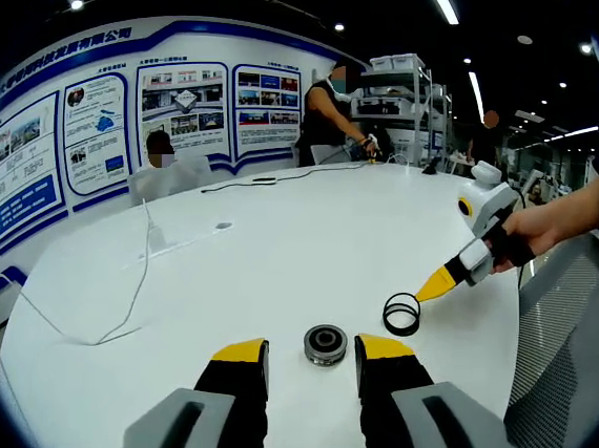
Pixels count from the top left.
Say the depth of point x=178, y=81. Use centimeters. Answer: ~154.8 cm
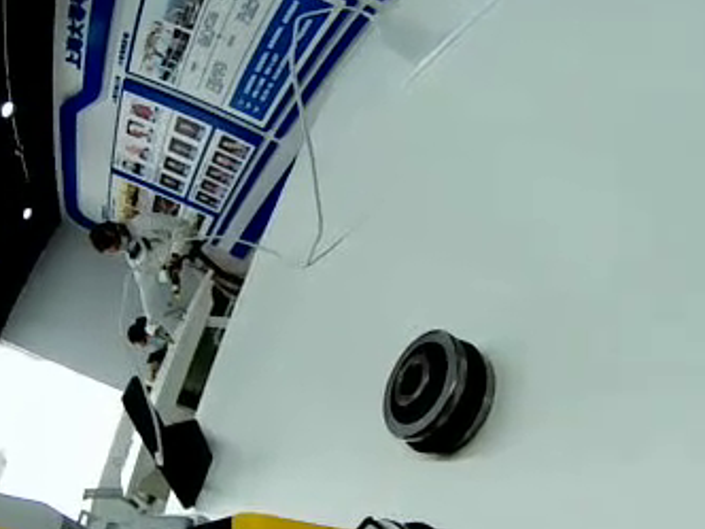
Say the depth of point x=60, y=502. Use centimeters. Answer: ~293.5 cm
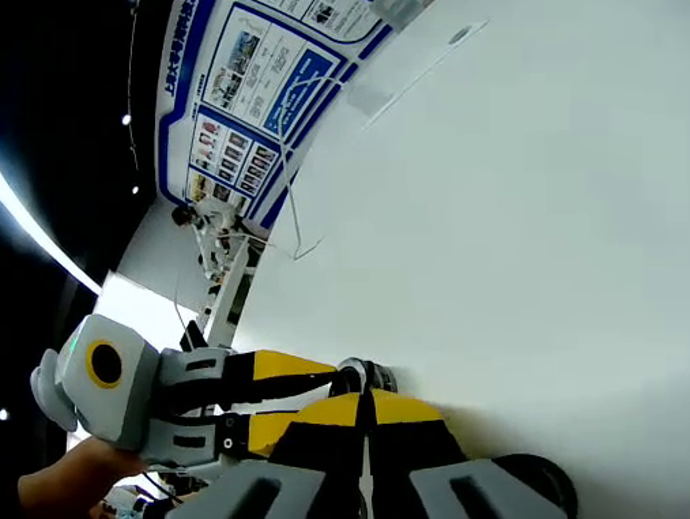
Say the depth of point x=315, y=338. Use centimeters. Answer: ~24.7 cm
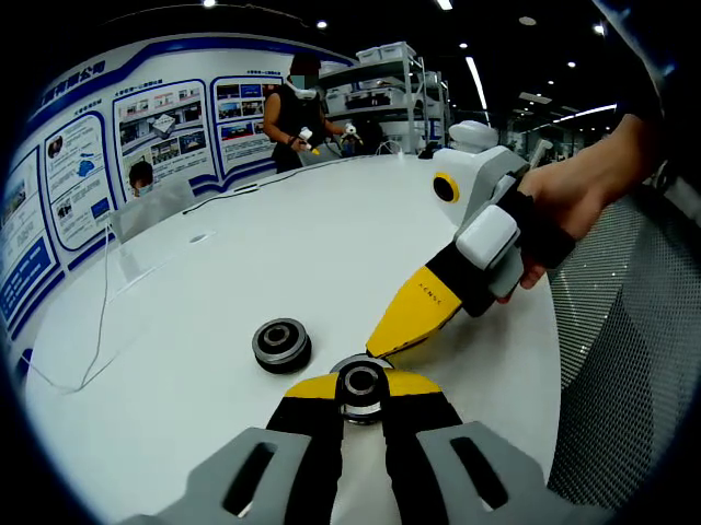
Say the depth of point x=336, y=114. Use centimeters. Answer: ~218.7 cm
